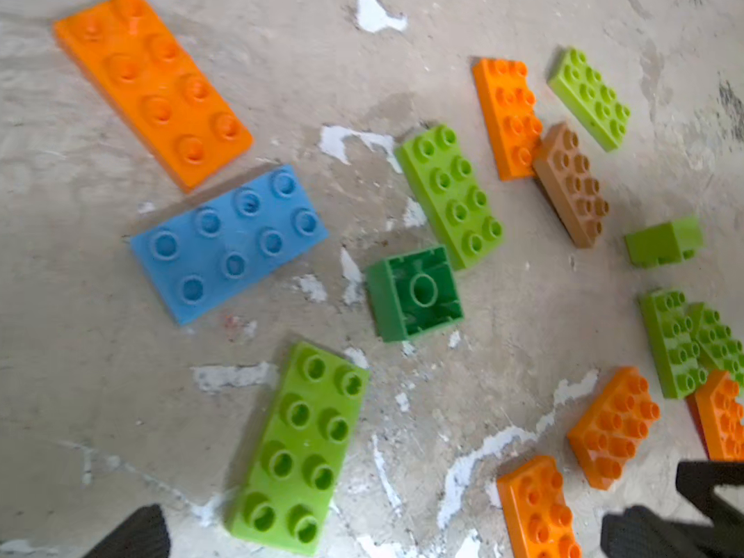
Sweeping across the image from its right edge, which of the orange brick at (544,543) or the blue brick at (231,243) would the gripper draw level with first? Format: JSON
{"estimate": "the orange brick"}
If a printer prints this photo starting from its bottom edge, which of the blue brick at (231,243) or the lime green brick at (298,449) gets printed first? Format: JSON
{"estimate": "the lime green brick"}
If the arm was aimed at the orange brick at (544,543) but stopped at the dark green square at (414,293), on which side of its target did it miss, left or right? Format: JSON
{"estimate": "left"}
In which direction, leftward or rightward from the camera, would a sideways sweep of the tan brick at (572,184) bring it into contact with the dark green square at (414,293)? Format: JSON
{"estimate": "leftward"}
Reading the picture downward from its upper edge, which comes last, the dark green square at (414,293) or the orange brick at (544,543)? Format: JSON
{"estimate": "the orange brick"}
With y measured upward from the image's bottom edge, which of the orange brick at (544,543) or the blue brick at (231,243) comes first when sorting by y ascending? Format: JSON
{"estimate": "the orange brick"}
